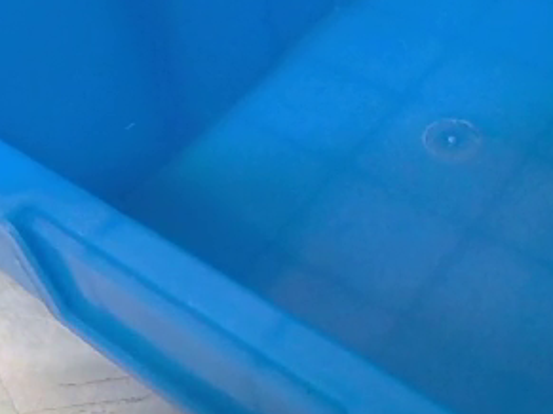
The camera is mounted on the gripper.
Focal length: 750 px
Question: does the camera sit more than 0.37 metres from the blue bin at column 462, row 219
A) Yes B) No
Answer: B

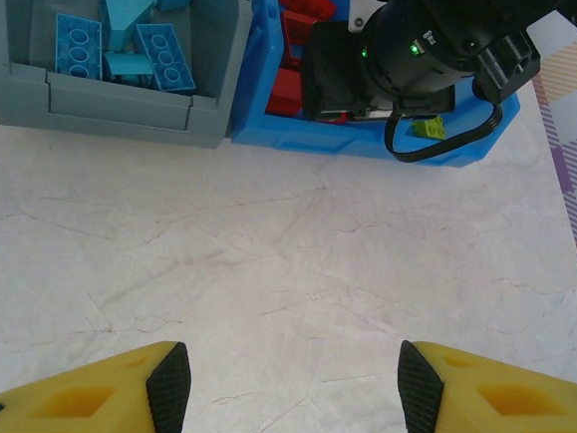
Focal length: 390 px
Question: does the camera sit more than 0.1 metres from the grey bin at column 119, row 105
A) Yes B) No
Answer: A

